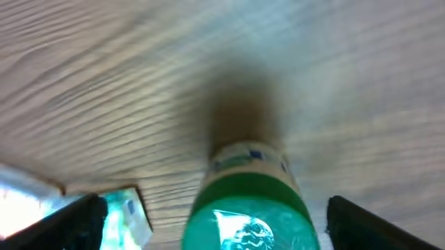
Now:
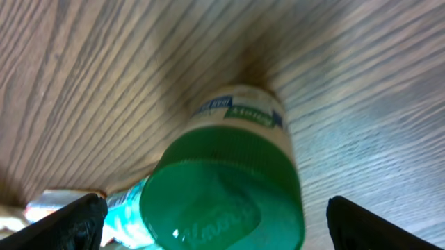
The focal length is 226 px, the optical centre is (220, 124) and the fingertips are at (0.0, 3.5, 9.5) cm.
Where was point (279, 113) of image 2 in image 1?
[284, 164]
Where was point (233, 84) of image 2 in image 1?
[249, 139]
